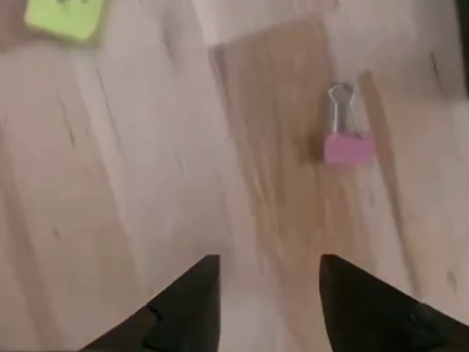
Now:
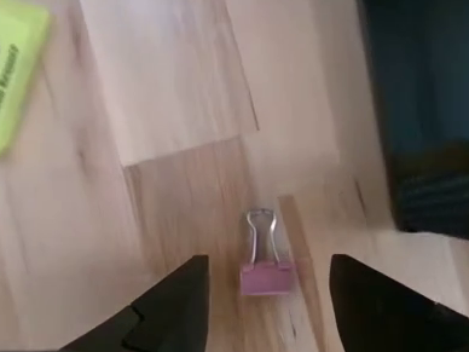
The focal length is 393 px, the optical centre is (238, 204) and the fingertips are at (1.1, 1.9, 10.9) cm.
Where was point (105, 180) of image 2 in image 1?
[191, 61]
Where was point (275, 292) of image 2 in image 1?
[353, 160]
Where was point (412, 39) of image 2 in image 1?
out of view
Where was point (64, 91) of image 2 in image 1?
out of view
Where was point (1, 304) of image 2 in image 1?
[100, 186]
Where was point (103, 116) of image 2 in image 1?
out of view
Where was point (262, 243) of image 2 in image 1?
[343, 115]
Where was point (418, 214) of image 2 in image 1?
out of view
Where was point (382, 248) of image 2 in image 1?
[455, 118]
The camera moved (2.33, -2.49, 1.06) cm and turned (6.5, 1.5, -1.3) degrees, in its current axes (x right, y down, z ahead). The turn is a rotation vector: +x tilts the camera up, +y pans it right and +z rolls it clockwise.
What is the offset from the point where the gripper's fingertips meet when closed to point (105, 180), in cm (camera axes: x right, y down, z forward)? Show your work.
In image 1: (191, 61)
Lens distortion: small
Without the rotation = (191, 61) rotated by (-6.5, -1.5, 1.3) degrees = (185, 108)
Parallax in x = 185 - 105 = 80 px
Pixels from centre = 185 - 238 = -53 px
Depth = (focal length · move right - pixels from centre · move ahead) / parallax = (393 · 2.33 - (-53) · 1.06) / 80 = (915.69 - (-56.18)) / 80 = 971.87 / 80 = 12.1 cm
Right of the camera = (x - centre x) · depth / focal length = (105 - 238) · 12.1 / 393 = -4.1 cm
Down from the camera = (y - centre y) · depth / focal length = (180 - 204) · 12.1 / 393 = -0.7 cm
Offset = (right, down, depth) - fingertips = (-4.1, -0.7, 12.1) - (1.1, 1.9, 10.9) = (-5.2, -2.6, 1.2) cm
Between the fingers? no
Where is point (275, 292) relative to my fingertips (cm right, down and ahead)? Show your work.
In image 1: (353, 160)
Lens distortion: small
Without the rotation = (353, 160) rotated by (-6.5, -1.5, 1.3) degrees = (342, 207)
Parallax in y = 207 - 292 = -85 px
Pixels from centre = 207 - 204 = 3 px
Depth = (focal length · move down - pixels from centre · move ahead) / parallax = (393 · (-2.49) - 3 · 1.06) / (-85) = (-978.57 - 3.18) / (-85) = -981.75 / (-85) = 11.6 cm
Right of the camera = (x - centre x) · depth / focal length = (275 - 238) · 11.6 / 393 = 1.1 cm
Down from the camera = (y - centre y) · depth / focal length = (292 - 204) · 11.6 / 393 = 2.6 cm
Offset = (right, down, depth) - fingertips = (1.1, 2.6, 11.6) - (1.1, 1.9, 10.9) = (0.0, 0.7, 0.7) cm
Between the fingers? yes
